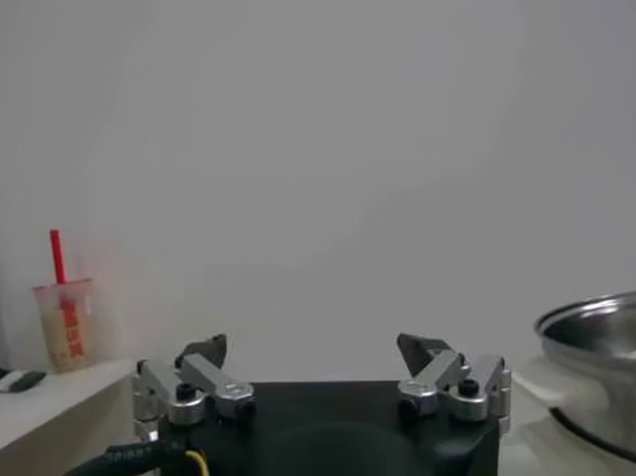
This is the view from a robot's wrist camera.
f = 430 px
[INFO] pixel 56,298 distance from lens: 640 mm
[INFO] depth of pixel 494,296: 652 mm
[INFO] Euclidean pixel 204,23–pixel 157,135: 197 mm
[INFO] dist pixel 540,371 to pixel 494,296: 292 mm
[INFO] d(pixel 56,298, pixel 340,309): 447 mm
